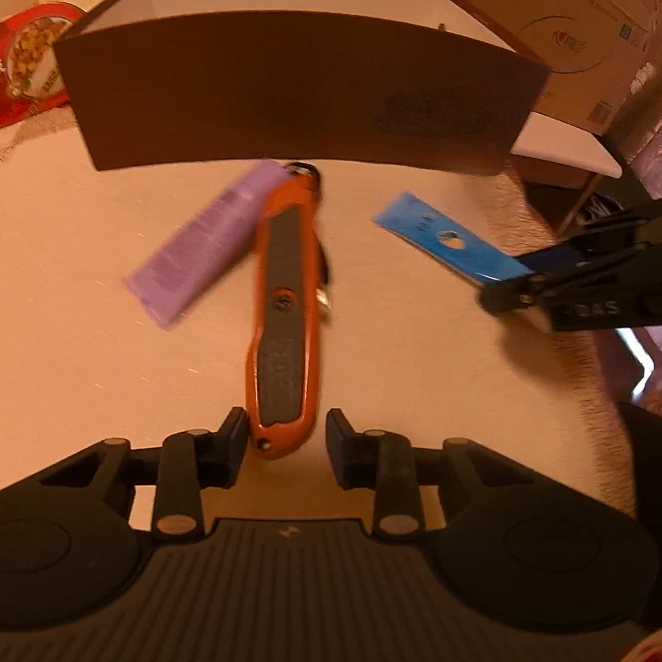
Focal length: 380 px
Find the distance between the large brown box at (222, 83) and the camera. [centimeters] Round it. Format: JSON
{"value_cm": 20}
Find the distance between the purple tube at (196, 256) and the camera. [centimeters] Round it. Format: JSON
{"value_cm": 21}
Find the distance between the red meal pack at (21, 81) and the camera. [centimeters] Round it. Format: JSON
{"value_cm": 27}
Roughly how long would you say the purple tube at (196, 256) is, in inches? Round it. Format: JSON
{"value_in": 4}
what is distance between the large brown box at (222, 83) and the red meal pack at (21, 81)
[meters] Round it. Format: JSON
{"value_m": 0.28}
